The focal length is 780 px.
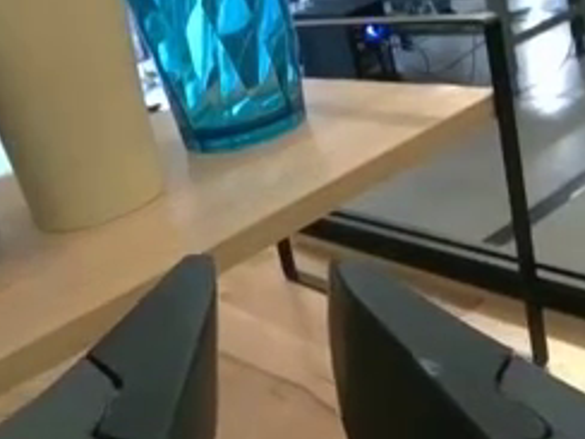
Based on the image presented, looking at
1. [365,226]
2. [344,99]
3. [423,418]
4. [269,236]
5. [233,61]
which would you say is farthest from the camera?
[365,226]

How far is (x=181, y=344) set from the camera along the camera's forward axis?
0.251ft

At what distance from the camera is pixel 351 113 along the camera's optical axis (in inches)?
14.53

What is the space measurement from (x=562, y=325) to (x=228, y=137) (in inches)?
8.26

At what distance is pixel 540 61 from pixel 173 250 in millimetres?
3583

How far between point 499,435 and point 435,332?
2.0 centimetres

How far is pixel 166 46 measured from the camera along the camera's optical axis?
1.136 feet

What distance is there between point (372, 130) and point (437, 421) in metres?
0.274

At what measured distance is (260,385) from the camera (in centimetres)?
44.3

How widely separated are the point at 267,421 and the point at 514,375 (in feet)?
1.145

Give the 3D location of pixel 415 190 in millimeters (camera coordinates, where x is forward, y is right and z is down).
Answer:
(2470, 378, -94)

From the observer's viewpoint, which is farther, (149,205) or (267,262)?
(267,262)

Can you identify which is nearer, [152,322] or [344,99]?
[152,322]

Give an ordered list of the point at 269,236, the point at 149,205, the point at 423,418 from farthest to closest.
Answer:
the point at 149,205 → the point at 269,236 → the point at 423,418

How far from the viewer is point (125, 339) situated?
0.253 feet

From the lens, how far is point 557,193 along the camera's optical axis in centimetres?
240.2

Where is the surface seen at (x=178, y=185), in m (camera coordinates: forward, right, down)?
(0.331, -0.049, -0.015)

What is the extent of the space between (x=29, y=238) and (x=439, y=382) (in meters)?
0.267

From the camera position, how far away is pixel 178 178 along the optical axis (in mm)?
341

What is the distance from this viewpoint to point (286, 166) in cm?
32.4

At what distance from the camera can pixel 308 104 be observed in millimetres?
402

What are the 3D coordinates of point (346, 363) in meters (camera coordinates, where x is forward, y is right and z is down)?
(0.101, 0.007, 0.018)

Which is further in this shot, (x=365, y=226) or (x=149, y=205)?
(x=365, y=226)
